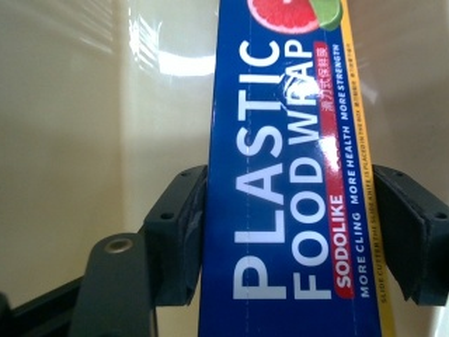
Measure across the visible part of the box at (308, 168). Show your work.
Real size: about 5.1 cm
Endpoints: (209, 168), (371, 168)
Size in pixels = 371 - 209 = 162 px
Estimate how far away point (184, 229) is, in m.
0.07
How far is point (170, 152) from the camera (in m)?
0.23
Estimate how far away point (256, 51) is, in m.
0.12
